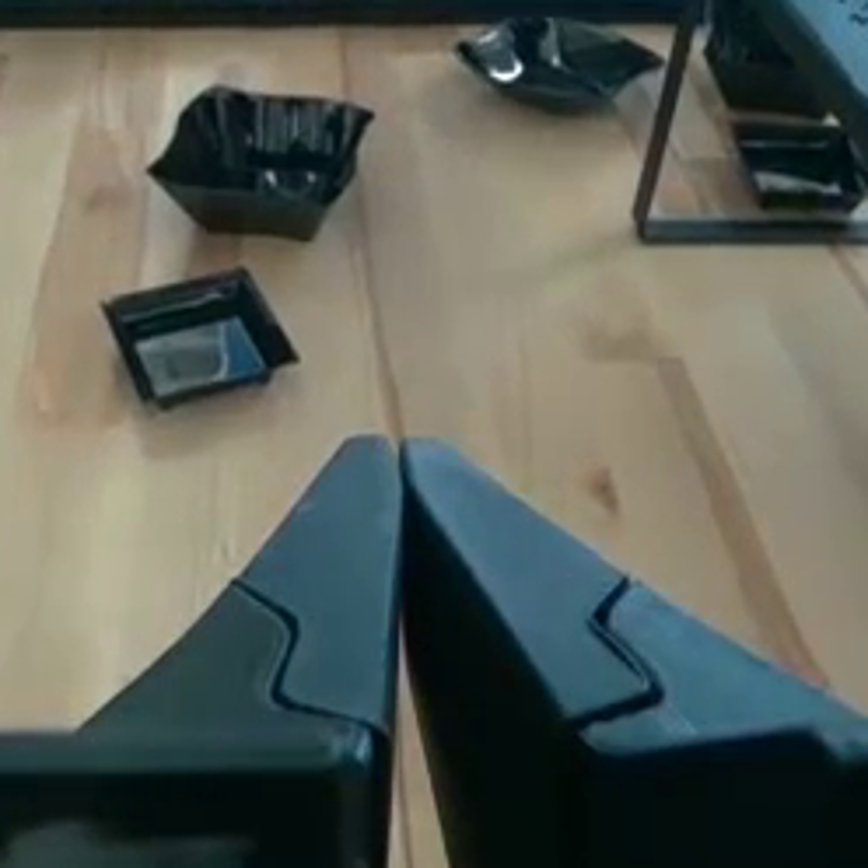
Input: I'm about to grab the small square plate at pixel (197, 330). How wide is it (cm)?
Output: 6.0 centimetres
